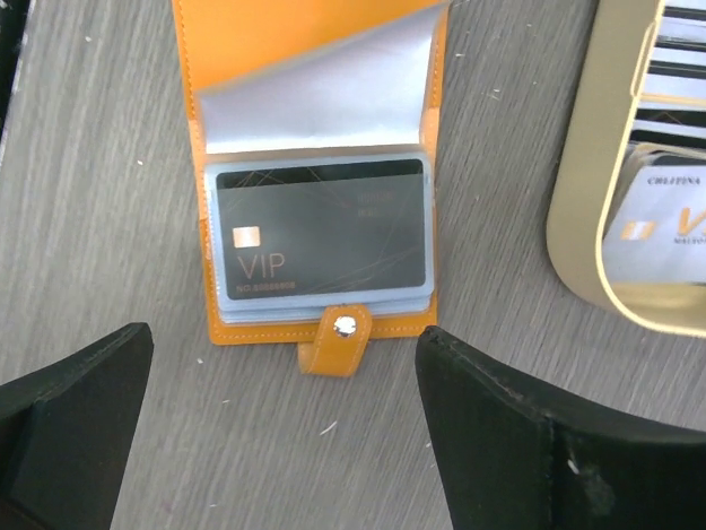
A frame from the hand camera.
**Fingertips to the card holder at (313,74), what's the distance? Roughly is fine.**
0.10 m

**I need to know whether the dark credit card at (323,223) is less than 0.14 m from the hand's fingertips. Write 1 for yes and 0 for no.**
1

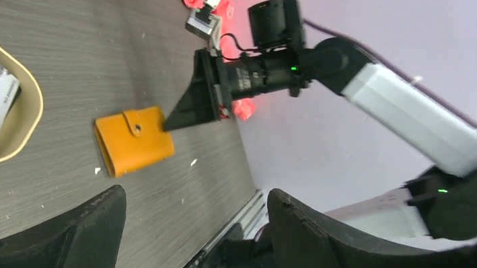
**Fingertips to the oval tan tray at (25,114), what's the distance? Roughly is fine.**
0.21 m

